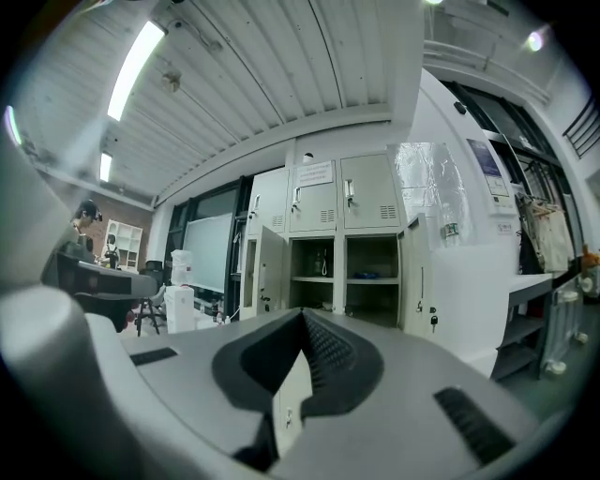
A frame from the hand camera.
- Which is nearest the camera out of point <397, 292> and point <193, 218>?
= point <397, 292>
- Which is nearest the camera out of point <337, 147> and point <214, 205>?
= point <337, 147>
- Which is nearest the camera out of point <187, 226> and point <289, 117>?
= point <289, 117>
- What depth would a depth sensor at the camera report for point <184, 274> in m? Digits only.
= 1.49
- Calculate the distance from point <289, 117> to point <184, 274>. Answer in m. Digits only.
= 2.36
